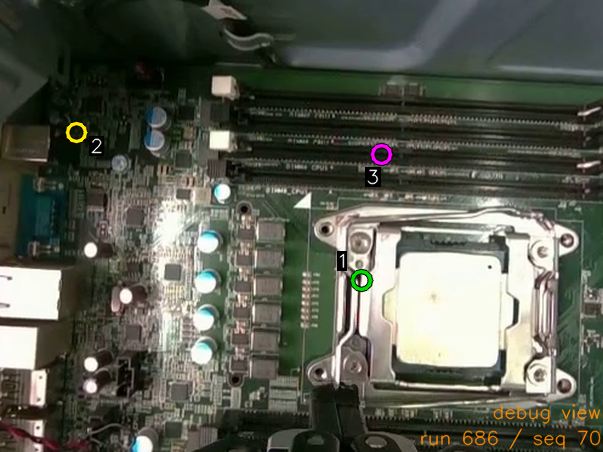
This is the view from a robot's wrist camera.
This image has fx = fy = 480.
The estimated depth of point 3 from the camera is 18.8 cm.
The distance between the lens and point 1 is 18.3 cm.
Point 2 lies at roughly 18.5 cm from the camera.
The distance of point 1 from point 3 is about 4.9 cm.
